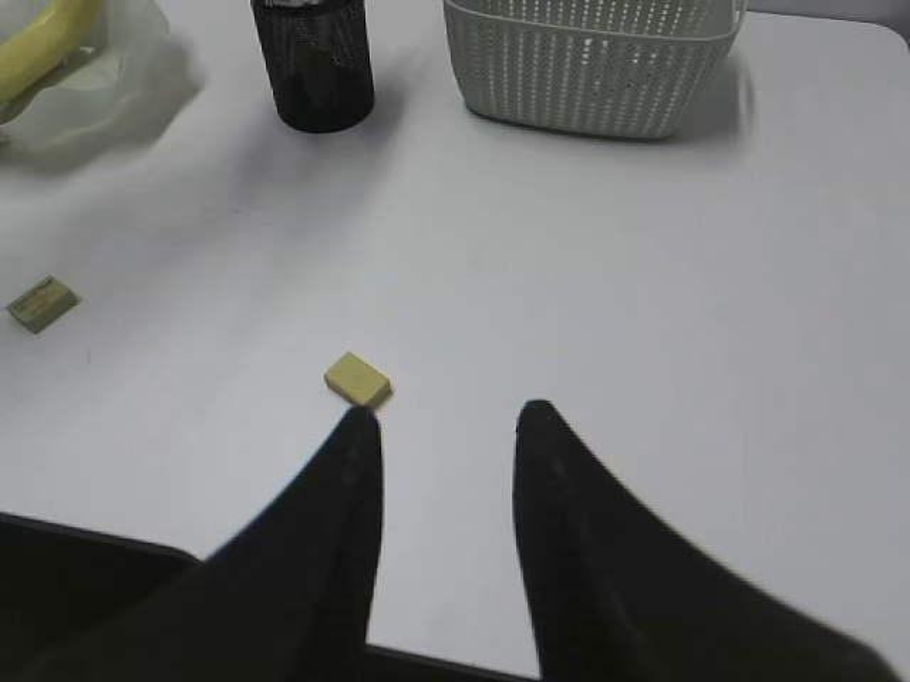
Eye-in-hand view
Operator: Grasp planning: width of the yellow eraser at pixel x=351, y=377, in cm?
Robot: 2.2 cm
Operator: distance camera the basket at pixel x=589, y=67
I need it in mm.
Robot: 471 mm
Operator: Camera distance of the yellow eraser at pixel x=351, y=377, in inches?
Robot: 15.1 in
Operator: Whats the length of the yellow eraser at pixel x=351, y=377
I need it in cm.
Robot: 3.4 cm
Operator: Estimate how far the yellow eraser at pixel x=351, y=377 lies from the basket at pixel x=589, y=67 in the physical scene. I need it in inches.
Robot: 10.4 in
